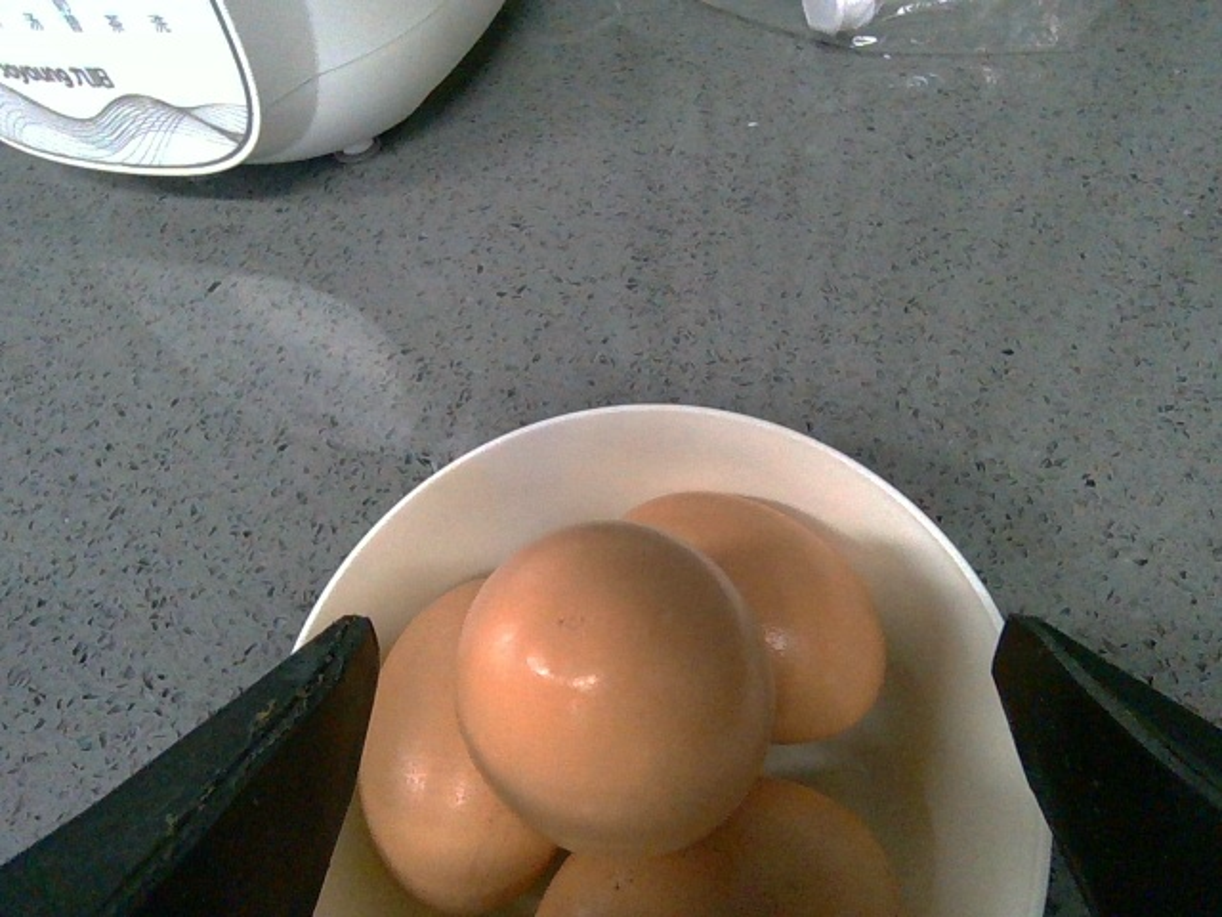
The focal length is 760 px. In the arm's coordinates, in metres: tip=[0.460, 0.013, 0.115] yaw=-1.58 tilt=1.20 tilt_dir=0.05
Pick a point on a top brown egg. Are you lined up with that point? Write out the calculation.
Top brown egg: at (611, 709)
Spot straight below the gripper: (673, 638)
Offset right in the image ≈ -0.007 m
Offset up in the image ≈ -0.013 m
Image right, in the arm's axes = (cos(yaw), sin(yaw)) = (cos(-1.58), sin(-1.58)) = (-0.009, -1.000)
Image up, in the arm's axes = (-sin(yaw), cos(yaw)) = (1.000, -0.009)
Move = offset right × image right + offset up × image up = -0.007 × (-0.009, -1.000) + (-0.013) × (1.000, -0.009) = (-0.013, 0.007) m
Target = tip + move = (0.460, 0.013) + (-0.013, 0.007) = (0.447, 0.020) m
Length of the move = √((-0.013)² + 0.007²) = 0.015 m
Lined up (within 0.02 m)? 0.015 < 0.02, so yes
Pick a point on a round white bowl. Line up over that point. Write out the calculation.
Round white bowl: at (518, 493)
Spot straight below the gripper: (673, 638)
Offset right in the image ≈ -0.030 m
Offset up in the image ≈ 0.042 m
Image right, in the arm's axes = (cos(yaw), sin(yaw)) = (cos(-1.58), sin(-1.58)) = (-0.009, -1.000)
Image up, in the arm's axes = (-sin(yaw), cos(yaw)) = (1.000, -0.009)
Move = offset right × image right + offset up × image up = -0.030 × (-0.009, -1.000) + 0.042 × (1.000, -0.009) = (0.042, 0.030) m
Target = tip + move = (0.460, 0.013) + (0.042, 0.030) = (0.502, 0.043) m
Length of the move = √(0.042² + 0.030²) = 0.052 m
Already lined up (within 0.02 m)? 0.052 ≥ 0.02, so no
